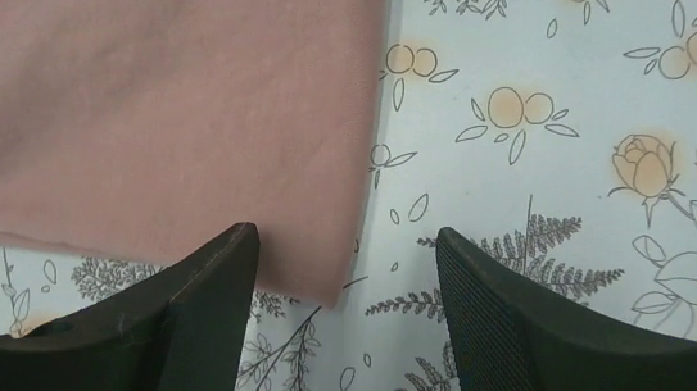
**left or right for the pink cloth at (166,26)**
That's left.

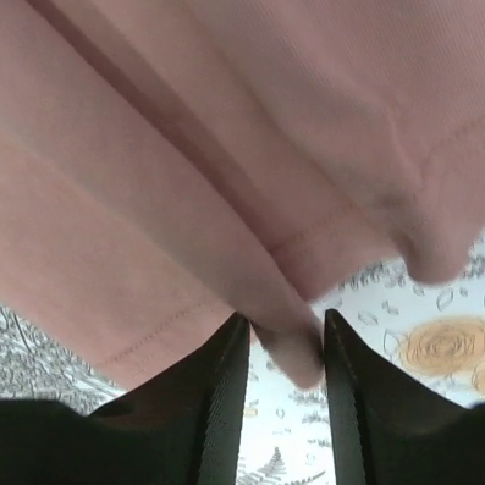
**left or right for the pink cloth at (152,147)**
That's left.

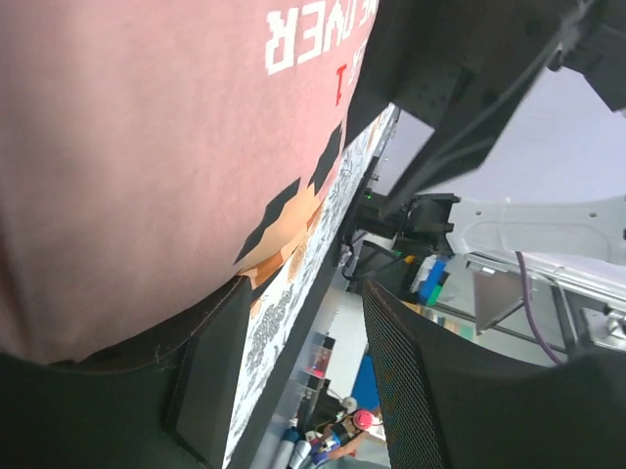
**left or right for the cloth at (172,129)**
That's left.

